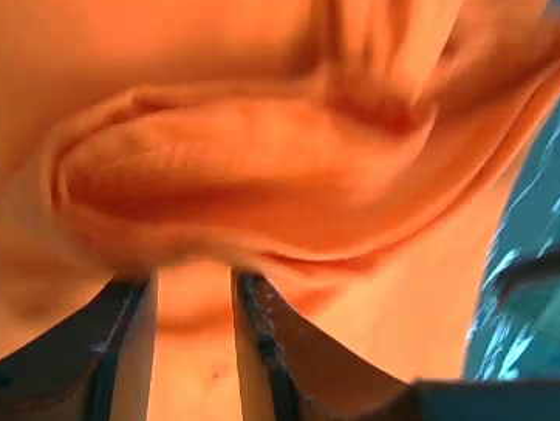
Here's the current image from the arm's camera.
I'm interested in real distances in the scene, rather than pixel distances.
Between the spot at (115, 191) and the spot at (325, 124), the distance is fifty-five millimetres.
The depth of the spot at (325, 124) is one hundred fifty-two millimetres.
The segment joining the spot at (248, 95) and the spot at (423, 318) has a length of one hundred sixty millimetres.
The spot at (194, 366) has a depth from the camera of one hundred seventy-seven millimetres.
